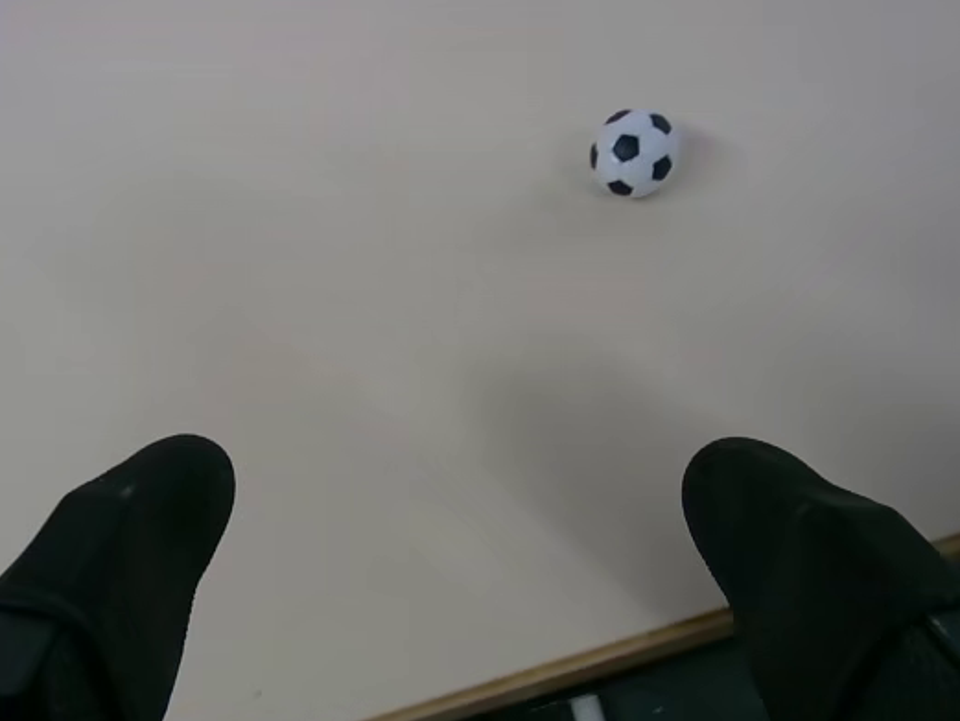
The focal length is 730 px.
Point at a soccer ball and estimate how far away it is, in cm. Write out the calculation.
Location: (636, 148)
Endpoints: (592, 153), (679, 153)
Apparent size = 679 - 592 = 87 px
True size ~ 2.1 cm
Distance from the camera = focal length * true size / apparent size = 730 * 2.1 / 87 = 17.6 cm
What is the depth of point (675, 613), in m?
0.129
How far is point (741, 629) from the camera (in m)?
0.088
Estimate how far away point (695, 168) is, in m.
0.181
